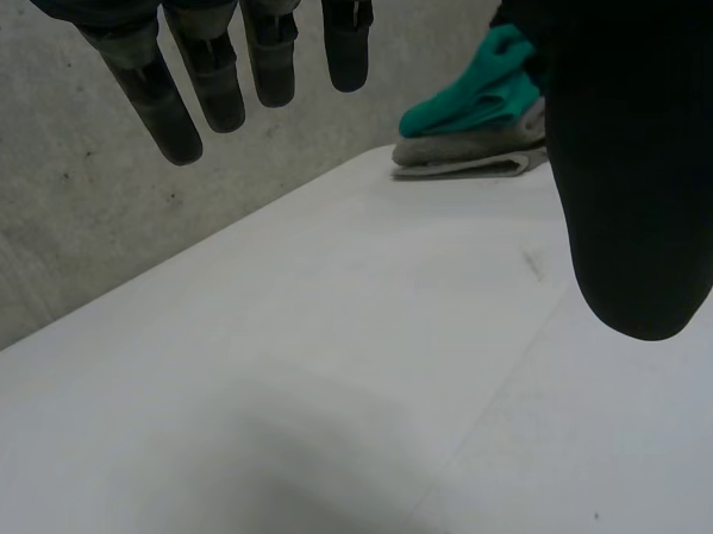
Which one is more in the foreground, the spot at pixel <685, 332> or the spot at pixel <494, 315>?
the spot at pixel <685, 332>
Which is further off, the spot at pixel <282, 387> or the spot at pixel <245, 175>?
the spot at pixel <245, 175>
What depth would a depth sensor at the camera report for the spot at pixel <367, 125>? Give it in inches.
37.1 in
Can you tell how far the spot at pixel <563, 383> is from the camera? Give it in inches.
9.7 in
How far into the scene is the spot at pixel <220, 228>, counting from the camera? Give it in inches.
28.8 in
